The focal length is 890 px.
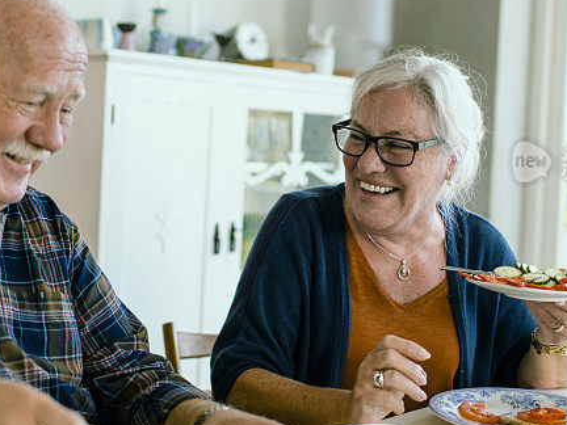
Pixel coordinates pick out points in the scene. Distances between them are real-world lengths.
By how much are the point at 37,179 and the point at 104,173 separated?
325 mm

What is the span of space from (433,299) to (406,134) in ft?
1.02

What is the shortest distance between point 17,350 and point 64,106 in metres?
0.34

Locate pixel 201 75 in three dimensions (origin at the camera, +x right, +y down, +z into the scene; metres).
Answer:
(-0.27, -0.44, 2.87)

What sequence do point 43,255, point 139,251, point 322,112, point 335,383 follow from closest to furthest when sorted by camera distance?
1. point 43,255
2. point 335,383
3. point 139,251
4. point 322,112

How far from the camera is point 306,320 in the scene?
162cm

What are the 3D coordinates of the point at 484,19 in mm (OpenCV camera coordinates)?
(798, -767, 3502)

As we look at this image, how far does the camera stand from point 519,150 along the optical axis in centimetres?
361

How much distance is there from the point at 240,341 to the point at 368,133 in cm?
45

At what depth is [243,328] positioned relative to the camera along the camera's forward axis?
156cm

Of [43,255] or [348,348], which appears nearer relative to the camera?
[43,255]

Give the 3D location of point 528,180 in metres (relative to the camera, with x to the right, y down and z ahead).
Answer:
(0.99, -0.13, 3.63)

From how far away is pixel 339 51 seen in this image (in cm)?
368

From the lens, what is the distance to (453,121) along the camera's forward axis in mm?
1693

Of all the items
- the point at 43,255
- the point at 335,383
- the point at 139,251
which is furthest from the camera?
the point at 139,251

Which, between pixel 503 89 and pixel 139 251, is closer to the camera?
pixel 139 251

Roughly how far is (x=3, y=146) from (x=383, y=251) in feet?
2.54

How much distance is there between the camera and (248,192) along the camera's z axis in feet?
10.2

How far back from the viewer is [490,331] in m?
1.68

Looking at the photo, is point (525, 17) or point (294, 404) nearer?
point (294, 404)

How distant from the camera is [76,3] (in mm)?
3065

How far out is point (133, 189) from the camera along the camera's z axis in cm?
273

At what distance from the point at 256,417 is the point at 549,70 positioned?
9.36 feet
